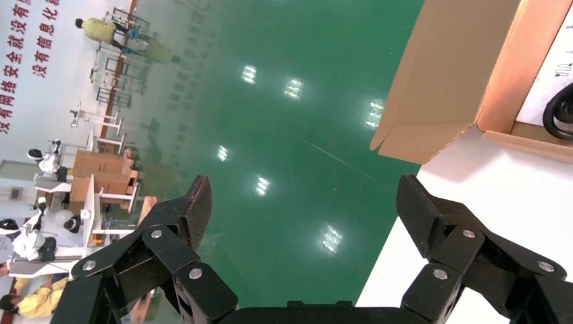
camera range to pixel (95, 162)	2.90 meters
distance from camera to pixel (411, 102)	0.33 meters
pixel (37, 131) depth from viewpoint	3.51 meters
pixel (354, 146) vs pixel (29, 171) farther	pixel (29, 171)
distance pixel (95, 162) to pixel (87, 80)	1.33 meters
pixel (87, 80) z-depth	3.57 meters
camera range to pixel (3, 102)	3.28 meters
